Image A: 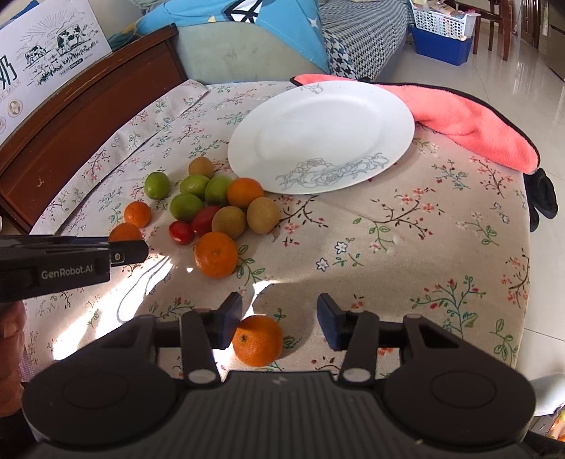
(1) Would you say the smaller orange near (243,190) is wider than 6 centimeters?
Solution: No
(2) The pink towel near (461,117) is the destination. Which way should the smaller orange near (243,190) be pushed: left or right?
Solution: right
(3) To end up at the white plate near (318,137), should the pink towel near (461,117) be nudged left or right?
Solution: left
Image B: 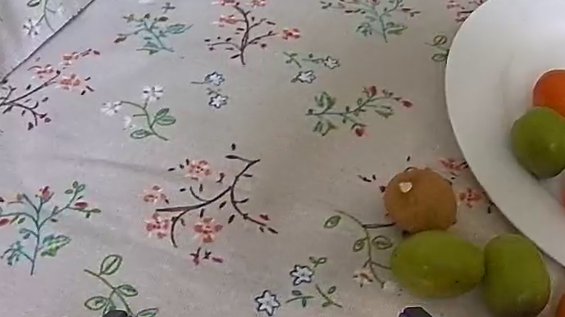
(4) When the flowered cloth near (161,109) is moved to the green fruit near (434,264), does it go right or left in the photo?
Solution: right
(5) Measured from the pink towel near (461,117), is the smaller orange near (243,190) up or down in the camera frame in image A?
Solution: down
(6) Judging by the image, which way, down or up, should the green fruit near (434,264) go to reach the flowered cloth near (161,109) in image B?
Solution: up
